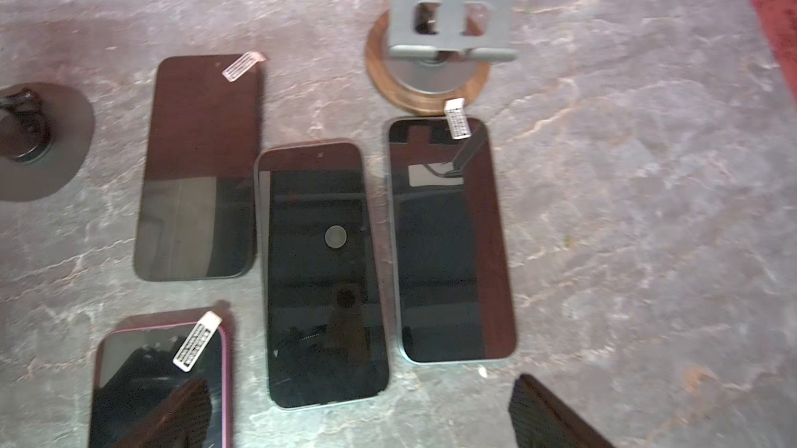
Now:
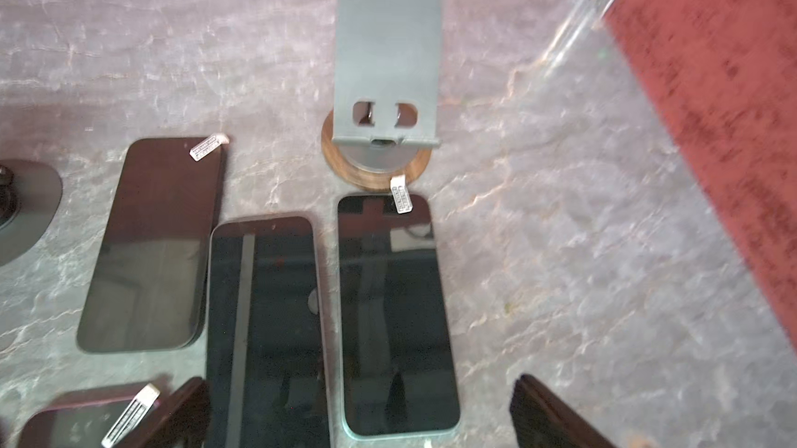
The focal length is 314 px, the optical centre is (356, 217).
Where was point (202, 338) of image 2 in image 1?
[256, 268]
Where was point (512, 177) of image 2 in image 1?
[580, 98]
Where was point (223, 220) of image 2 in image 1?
[265, 148]
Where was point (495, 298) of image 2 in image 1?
[555, 230]
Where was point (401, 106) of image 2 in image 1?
[470, 8]
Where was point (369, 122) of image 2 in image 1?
[429, 29]
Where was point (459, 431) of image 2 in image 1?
[514, 358]
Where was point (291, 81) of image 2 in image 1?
out of view
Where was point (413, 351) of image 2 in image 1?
[469, 283]
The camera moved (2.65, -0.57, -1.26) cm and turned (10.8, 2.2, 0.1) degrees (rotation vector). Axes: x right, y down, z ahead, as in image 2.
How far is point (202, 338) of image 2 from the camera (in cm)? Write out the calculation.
Match in image 1: (256, 268)
Lens distortion: small
With the camera's turn undone = (256, 268) rotated by (-10.8, -2.2, -0.1) degrees = (237, 333)
Disparity in x = 237 − 202 = 35 px
Pixels from centre = 237 − 356 = -119 px
Depth = (focal length × move right − pixels from centre × move ahead) / disparity = (314 × 2.65 − (-119) × (-1.26)) / 35 = (832.1 − 149.94) / 35 = 682.16 / 35 = 19.5 cm
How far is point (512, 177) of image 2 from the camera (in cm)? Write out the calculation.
Match in image 1: (580, 98)
Lens distortion: small
With the camera's turn undone = (580, 98) rotated by (-10.8, -2.2, -0.1) degrees = (552, 164)
Disparity in x = 552 − 512 = 40 px
Pixels from centre = 552 − 356 = 196 px
Depth = (focal length × move right − pixels from centre × move ahead) / disparity = (314 × 2.65 − 196 × (-1.26)) / 40 = (832.1 − (-246.96)) / 40 = 1079.06 / 40 = 27.0 cm
